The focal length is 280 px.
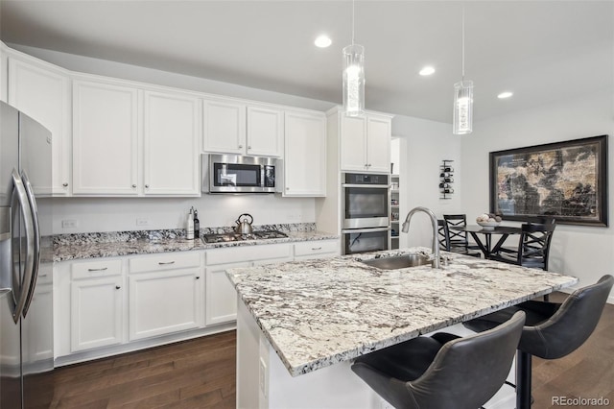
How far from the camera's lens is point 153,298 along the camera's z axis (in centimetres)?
242

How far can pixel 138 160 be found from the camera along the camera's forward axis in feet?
8.60

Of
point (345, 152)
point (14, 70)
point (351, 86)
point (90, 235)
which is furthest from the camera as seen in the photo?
point (345, 152)

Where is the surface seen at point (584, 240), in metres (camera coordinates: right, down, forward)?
(3.70, 0.48, 3.74)

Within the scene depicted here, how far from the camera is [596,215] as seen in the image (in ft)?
11.8

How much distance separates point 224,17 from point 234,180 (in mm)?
1456

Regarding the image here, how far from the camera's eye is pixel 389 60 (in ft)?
9.10

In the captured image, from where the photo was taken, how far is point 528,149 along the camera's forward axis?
4285mm

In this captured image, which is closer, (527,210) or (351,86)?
(351,86)

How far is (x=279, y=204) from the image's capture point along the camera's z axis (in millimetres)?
3611

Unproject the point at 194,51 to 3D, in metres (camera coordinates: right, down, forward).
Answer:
(-1.03, -1.40, 2.57)

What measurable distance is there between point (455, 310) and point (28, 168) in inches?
85.3

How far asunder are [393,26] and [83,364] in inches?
143

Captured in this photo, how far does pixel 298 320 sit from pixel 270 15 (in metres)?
2.12

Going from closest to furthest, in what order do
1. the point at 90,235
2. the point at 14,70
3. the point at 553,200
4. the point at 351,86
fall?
the point at 351,86
the point at 14,70
the point at 90,235
the point at 553,200

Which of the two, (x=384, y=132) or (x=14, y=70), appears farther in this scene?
(x=384, y=132)

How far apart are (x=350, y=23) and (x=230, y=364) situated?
9.29ft

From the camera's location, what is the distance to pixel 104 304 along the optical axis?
88.6 inches

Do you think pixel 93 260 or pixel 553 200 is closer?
pixel 93 260

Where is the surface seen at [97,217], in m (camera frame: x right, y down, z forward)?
(-2.03, 0.13, 2.72)

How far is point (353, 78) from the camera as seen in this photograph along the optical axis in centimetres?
153

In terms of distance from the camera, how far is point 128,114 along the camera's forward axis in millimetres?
2566

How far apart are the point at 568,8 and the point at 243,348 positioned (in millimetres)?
3101
